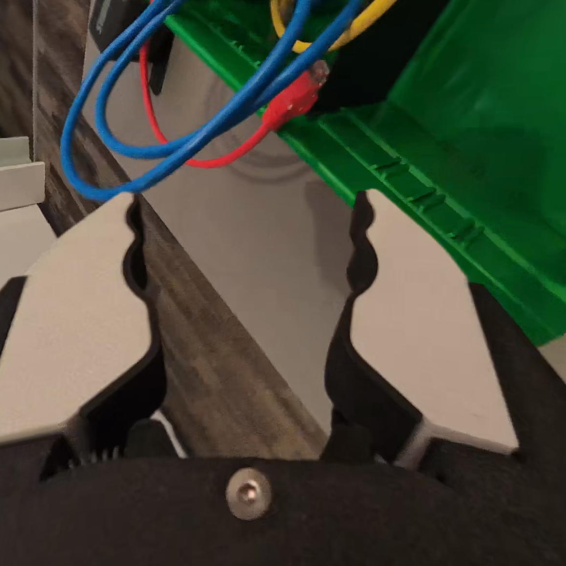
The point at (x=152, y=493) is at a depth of 5.3cm.
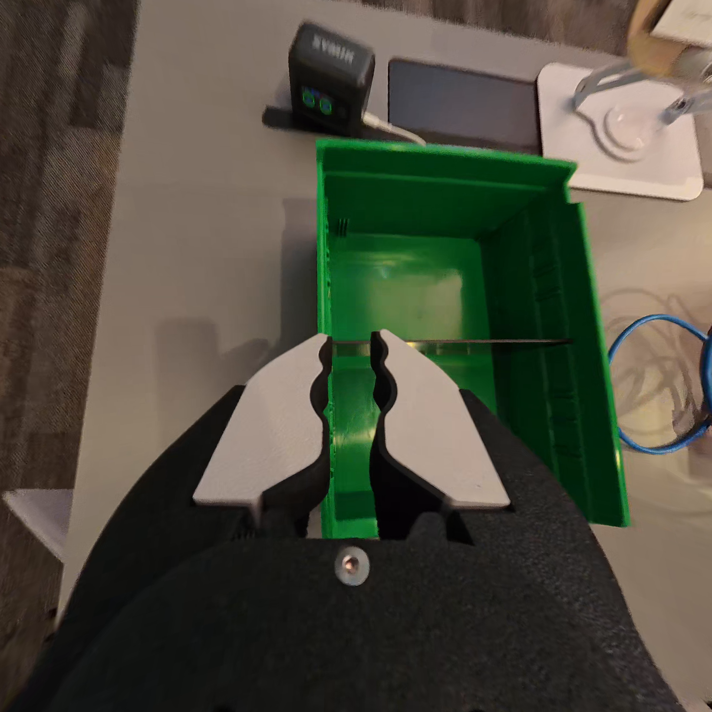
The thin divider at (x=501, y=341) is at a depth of 24.6cm.
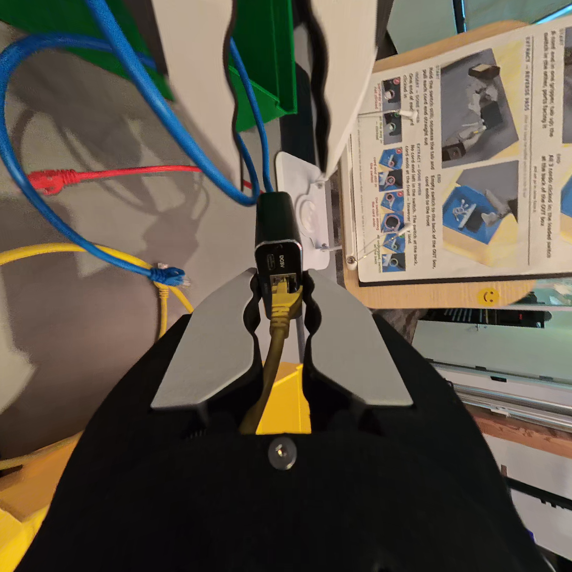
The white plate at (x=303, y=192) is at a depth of 49.3cm.
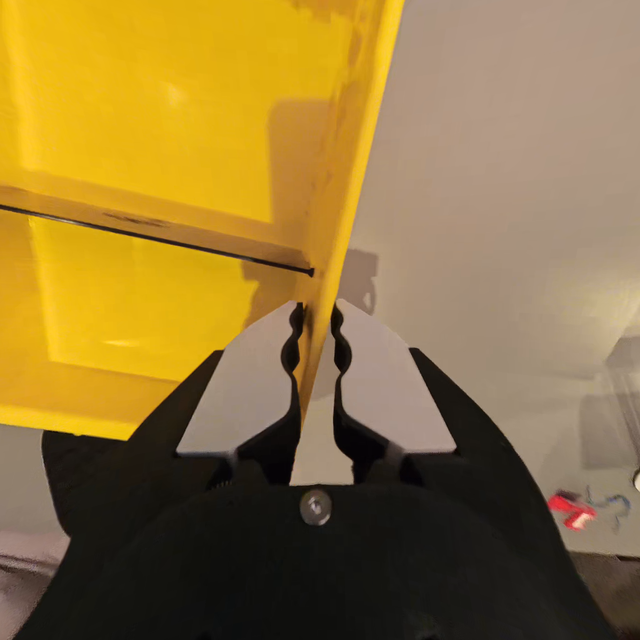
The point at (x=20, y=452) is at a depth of 25.3cm.
